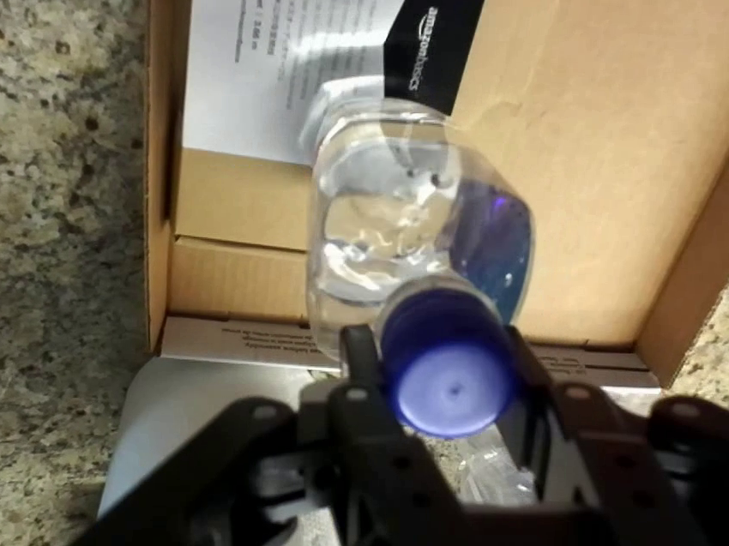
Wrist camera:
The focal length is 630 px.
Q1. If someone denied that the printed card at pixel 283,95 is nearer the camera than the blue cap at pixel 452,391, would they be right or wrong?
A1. Right.

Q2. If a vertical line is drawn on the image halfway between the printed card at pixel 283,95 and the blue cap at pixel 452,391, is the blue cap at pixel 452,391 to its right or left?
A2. Right.

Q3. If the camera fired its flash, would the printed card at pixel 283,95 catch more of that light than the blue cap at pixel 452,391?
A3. No.

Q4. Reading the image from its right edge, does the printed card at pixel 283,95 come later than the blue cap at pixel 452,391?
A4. Yes.

